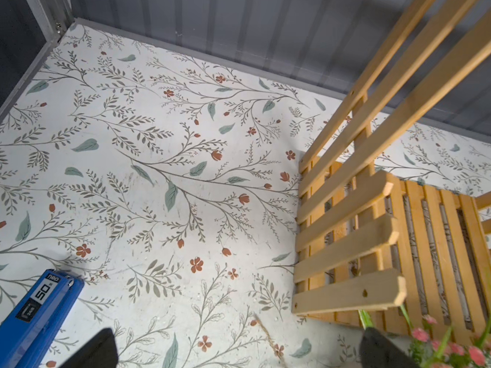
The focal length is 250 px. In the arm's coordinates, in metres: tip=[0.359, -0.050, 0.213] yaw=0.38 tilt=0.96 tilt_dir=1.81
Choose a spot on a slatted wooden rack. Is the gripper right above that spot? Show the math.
Slatted wooden rack: pixel (361, 212)
Spot straight below the gripper: (201, 337)
Offset right in the image ≈ 0.119 m
Offset up in the image ≈ 0.087 m
Image right, in the arm's axes = (cos(yaw), sin(yaw)) = (cos(0.38), sin(0.38)) = (0.929, 0.371)
Image up, in the arm's axes = (-sin(yaw), cos(yaw)) = (-0.371, 0.929)
Move = offset right · image right + offset up · image up = 0.119 · (0.929, 0.371) + 0.087 · (-0.371, 0.929) = (0.078, 0.125) m
Goal = tip + move = (0.359, -0.050) + (0.078, 0.125) = (0.437, 0.075) m
Length of the move = √(0.078² + 0.125²) = 0.147 m
Lined up (within 0.02 m)? 0.147 ≥ 0.02, so no
